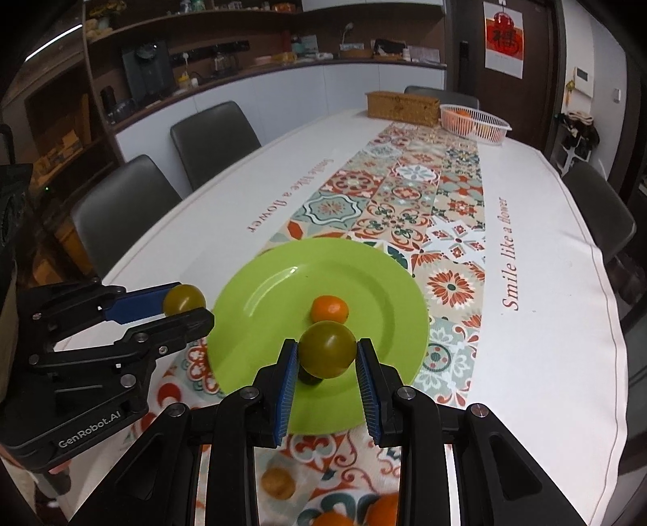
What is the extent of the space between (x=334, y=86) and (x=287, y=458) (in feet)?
6.879

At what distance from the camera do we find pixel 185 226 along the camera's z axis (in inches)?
16.18

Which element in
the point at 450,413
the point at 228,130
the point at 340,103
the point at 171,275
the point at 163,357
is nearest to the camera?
the point at 450,413

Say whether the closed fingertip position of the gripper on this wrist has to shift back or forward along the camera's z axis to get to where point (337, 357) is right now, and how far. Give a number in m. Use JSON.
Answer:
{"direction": "back", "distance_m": 0.019}

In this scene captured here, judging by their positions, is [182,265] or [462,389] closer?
[462,389]

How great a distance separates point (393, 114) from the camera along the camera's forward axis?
72.2 cm

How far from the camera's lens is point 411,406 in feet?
0.226

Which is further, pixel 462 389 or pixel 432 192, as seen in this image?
pixel 432 192

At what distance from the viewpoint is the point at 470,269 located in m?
0.280

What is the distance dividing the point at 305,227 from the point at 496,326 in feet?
0.941

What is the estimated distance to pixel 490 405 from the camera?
174 millimetres

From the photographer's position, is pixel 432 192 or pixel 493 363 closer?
pixel 493 363

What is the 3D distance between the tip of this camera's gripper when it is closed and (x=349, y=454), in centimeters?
11.6

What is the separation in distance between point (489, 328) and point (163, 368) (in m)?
0.367

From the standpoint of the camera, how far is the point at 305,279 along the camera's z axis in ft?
0.938

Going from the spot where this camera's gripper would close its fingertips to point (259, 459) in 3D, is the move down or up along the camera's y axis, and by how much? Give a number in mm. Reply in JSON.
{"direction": "down", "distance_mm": 119}

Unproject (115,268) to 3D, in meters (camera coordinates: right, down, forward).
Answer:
(-0.412, -0.019, 0.355)

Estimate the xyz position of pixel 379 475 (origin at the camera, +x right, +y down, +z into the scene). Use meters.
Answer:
(0.042, 0.159, 0.152)

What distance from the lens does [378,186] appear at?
42.1 cm

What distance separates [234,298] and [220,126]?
0.980m

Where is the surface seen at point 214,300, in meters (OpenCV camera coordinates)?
(-0.141, 0.028, 0.287)

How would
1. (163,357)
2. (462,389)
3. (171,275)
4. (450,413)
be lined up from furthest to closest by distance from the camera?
(171,275)
(163,357)
(462,389)
(450,413)

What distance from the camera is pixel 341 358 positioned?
110 millimetres

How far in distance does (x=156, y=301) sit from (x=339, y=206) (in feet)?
1.031

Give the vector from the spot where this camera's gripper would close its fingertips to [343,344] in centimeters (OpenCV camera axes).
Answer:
(0.6, -0.6, -1.8)

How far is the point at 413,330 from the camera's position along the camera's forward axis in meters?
0.217

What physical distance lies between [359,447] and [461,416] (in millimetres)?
140
